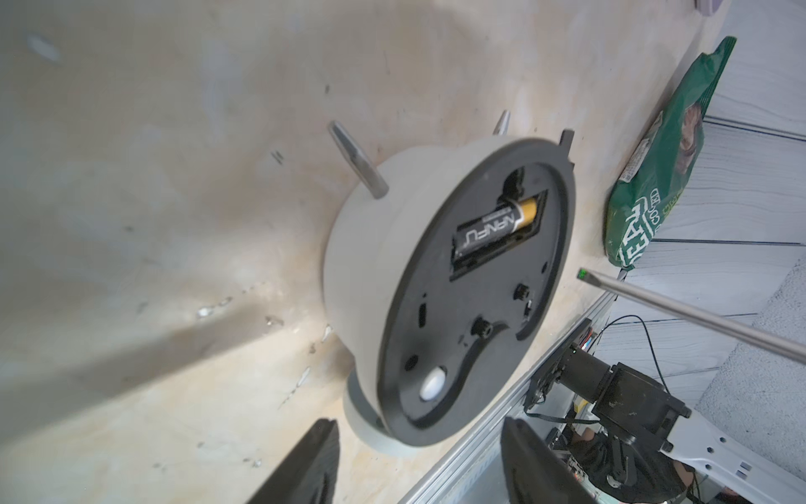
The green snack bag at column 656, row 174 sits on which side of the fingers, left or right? Right.
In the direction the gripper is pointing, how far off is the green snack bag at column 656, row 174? Approx. 26.9cm.
